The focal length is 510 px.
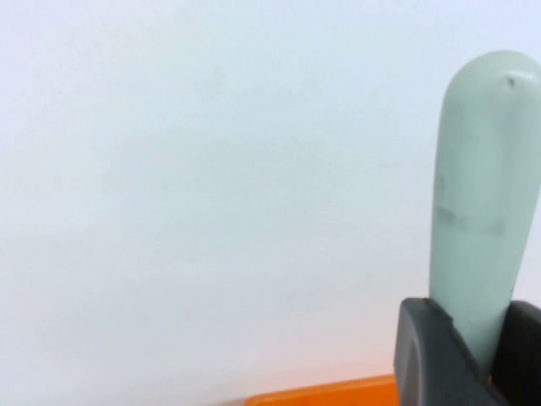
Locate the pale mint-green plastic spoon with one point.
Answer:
(482, 203)

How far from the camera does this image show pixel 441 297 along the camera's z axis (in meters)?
0.110

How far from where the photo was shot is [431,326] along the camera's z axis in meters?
0.095

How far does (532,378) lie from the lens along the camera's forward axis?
0.097 meters

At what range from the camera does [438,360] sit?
3.31 inches

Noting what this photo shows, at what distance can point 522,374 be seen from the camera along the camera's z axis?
100 millimetres

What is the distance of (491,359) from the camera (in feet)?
0.369

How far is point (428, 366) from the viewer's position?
0.269 feet

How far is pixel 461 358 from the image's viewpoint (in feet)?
0.278
